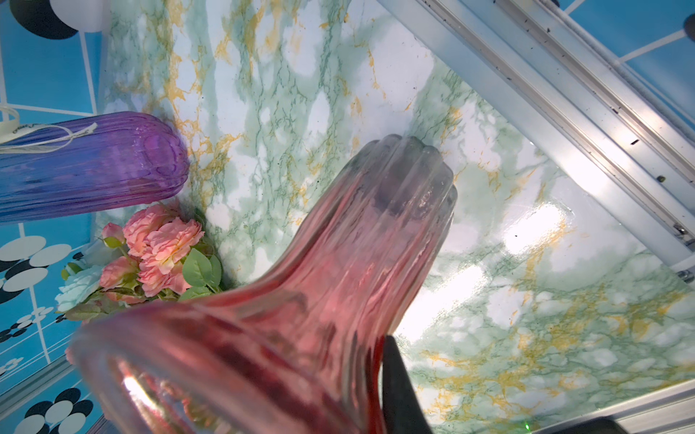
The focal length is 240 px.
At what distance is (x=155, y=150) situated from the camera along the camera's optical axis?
0.285 meters

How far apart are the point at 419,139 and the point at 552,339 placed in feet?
0.781

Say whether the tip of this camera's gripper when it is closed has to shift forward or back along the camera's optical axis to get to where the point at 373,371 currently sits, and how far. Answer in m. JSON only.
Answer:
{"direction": "back", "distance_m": 0.019}

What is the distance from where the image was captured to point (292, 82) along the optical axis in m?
0.247

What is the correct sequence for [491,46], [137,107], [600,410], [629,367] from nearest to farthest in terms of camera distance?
[491,46] → [629,367] → [600,410] → [137,107]

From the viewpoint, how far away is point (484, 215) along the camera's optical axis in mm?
234

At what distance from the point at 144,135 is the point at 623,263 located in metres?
0.496

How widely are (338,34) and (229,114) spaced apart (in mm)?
153

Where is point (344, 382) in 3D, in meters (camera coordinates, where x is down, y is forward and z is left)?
(0.047, 0.071, 0.005)

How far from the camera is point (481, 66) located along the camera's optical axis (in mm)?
198

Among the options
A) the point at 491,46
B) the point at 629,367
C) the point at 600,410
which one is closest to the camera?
the point at 491,46

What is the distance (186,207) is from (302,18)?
0.956ft

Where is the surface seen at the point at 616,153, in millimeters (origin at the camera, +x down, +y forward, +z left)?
(-45, 196, -207)

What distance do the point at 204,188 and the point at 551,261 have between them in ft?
1.360

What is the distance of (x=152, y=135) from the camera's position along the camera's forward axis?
284 millimetres

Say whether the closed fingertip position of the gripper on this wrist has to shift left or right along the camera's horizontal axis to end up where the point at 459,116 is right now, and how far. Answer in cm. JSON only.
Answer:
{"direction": "right", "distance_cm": 8.5}

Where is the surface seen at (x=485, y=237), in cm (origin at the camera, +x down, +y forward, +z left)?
(2.3, 24.0, -12.2)

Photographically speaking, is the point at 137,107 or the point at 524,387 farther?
the point at 137,107

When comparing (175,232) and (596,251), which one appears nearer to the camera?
(596,251)

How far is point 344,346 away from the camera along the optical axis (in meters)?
0.085

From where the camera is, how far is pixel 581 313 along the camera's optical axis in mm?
236

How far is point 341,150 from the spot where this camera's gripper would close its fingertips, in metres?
0.196

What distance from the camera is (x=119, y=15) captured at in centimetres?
28.4

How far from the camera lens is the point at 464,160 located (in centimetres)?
22.3

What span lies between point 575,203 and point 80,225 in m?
0.773

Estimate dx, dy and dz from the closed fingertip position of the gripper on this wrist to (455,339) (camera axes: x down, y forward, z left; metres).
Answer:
(0.091, 0.193, -0.112)

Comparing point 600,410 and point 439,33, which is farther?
point 600,410
